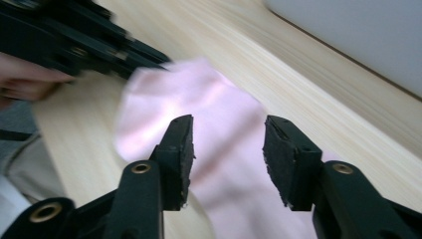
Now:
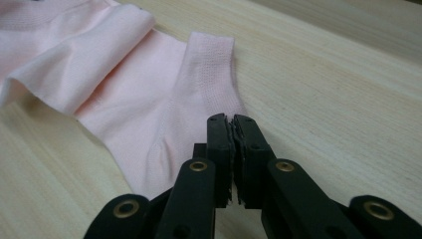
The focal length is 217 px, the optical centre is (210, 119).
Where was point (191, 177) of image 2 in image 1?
on the gripper
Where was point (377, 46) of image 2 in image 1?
out of view
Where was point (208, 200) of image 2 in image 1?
on the gripper
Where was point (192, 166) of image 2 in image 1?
on the gripper
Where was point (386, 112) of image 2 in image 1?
out of view
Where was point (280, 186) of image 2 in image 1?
on the gripper
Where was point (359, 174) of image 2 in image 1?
out of view
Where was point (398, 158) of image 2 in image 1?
out of view
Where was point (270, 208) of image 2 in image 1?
on the gripper
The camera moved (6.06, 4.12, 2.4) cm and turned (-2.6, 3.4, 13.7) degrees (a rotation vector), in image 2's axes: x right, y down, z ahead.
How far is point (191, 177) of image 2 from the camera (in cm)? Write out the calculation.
In image 1: it moves with the camera, so can't triangulate
Estimated depth: about 6.4 cm
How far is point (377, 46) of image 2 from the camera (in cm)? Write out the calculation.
In image 1: out of view, so can't triangulate
Estimated depth: about 12.5 cm
